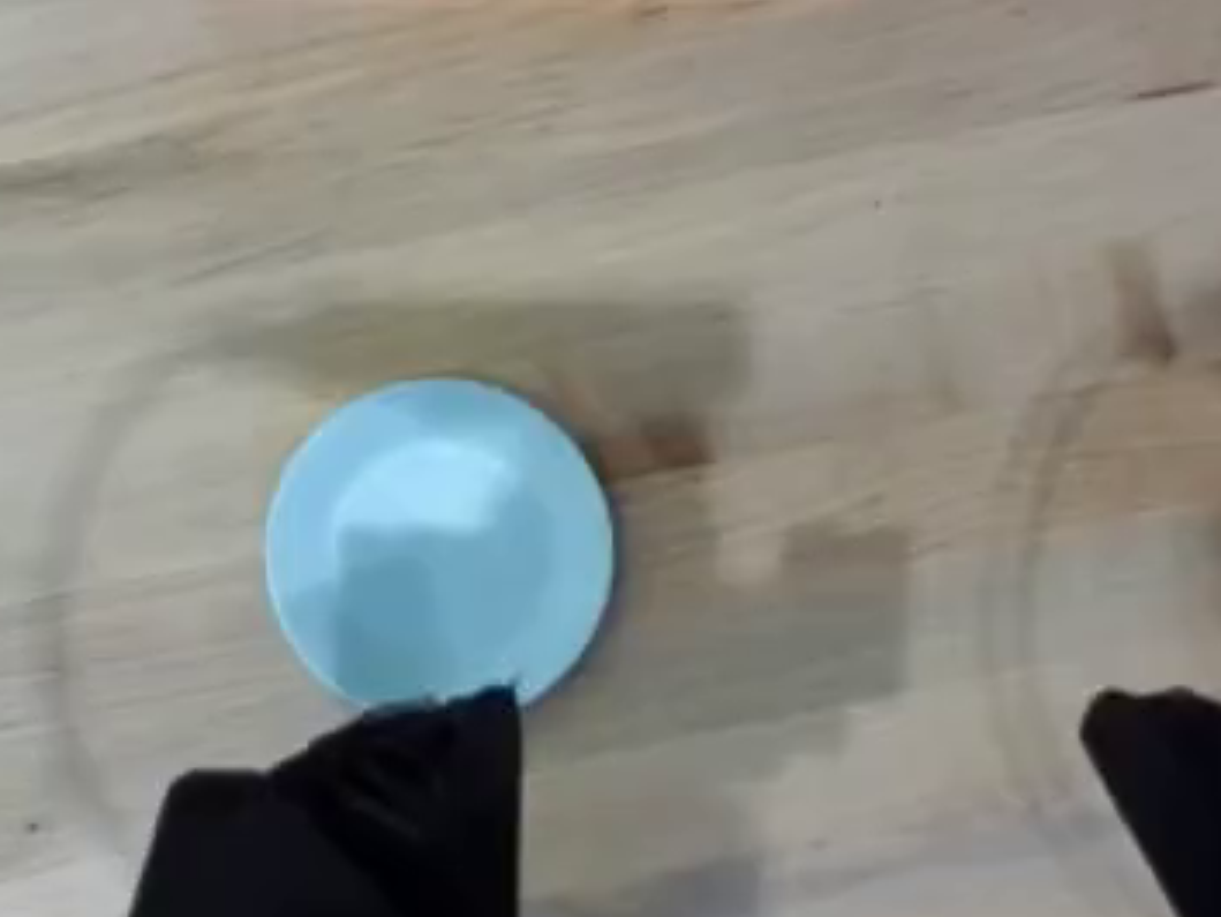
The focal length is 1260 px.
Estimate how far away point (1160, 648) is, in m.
0.443
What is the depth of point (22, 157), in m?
0.403
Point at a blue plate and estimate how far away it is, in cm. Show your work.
Position in the image: (441, 524)
Opposite edges: (268, 543), (610, 543)
Size in pixels = 610 - 268 = 342 px
Real size ≈ 11.4 cm
Depth = focal length * real size / size in pixels = 1260 * 11.4 / 342 = 42.0 cm
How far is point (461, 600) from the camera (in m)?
0.424
